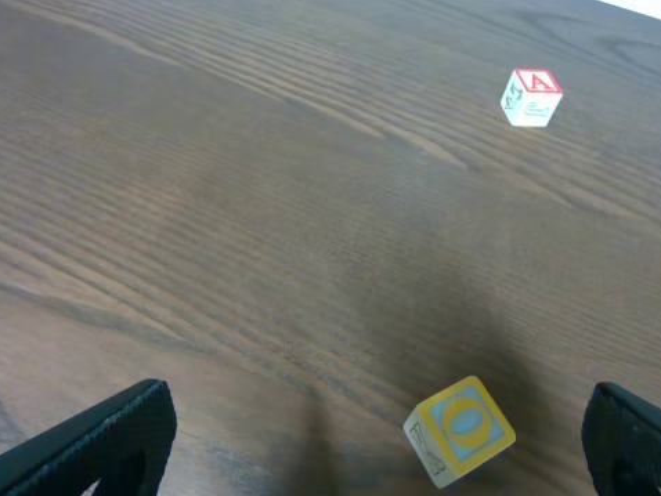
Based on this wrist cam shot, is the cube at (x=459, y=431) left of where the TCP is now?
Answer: No.
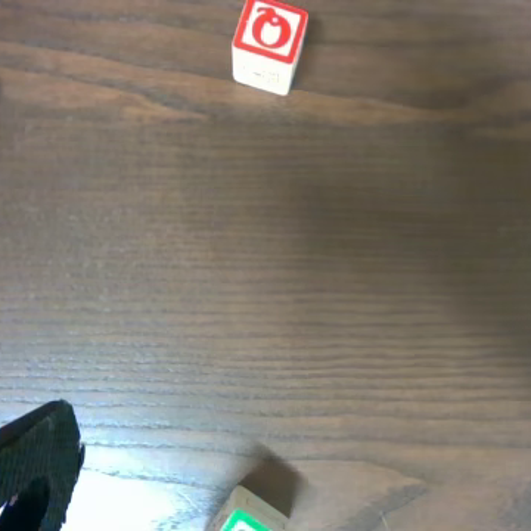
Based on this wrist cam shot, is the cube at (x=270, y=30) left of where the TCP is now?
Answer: Yes.
